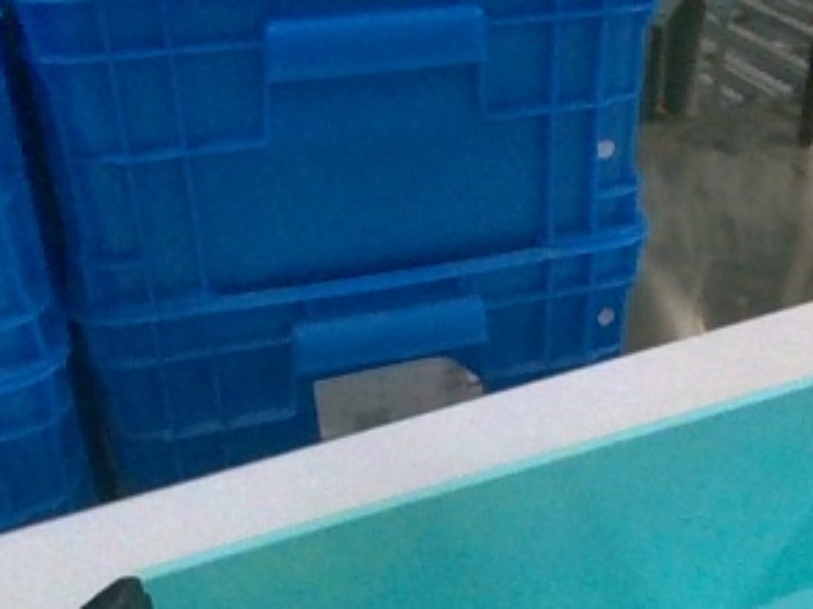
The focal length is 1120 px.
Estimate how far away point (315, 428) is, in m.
0.626
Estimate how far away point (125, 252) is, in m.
0.537
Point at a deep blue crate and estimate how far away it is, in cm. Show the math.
Pixel: (345, 122)
Edge pixels: (45, 123), (644, 33)
Size in pixels = sqrt((644 - 45)^2 + (123 - 33)^2) = 606 px
Actual size ≈ 29.9 cm
Depth = focal length * actual size / size in pixels = 1120 * 29.9 / 606 = 55.3 cm
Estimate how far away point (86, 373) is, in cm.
58.1
